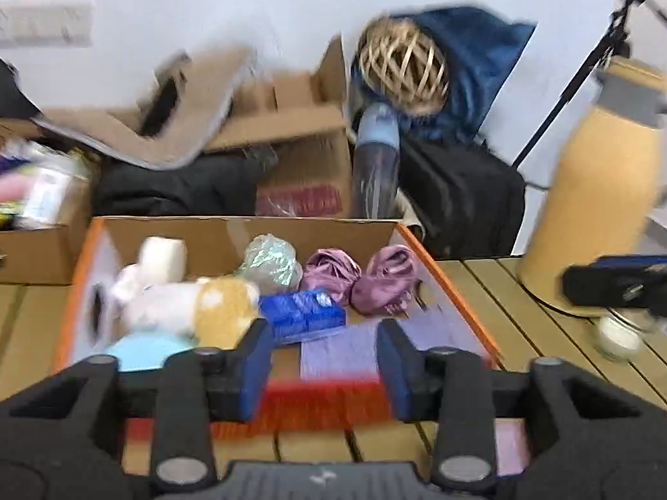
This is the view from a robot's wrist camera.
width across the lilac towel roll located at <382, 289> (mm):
51
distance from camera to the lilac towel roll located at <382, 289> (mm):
468
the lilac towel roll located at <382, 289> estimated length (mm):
72
